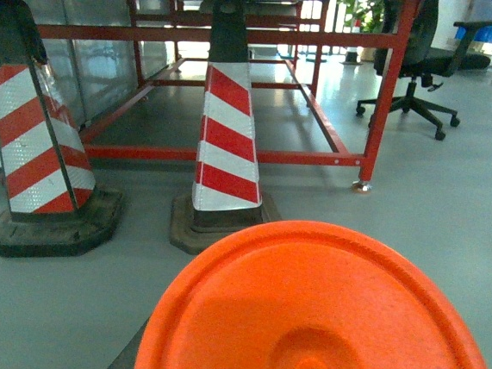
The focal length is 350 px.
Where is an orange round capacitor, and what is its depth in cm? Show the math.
Position in the image: (311, 322)
Edge pixels: (150, 317), (460, 317)
Size in pixels = 460 - 150 = 310 px
Physical size ≈ 7.0 cm
Distance from the camera = focal length · physical size / size in pixels = 350 · 7.0 / 310 = 7.9 cm
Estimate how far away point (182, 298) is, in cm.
8.4
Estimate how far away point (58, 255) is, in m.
1.002
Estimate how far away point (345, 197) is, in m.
1.360
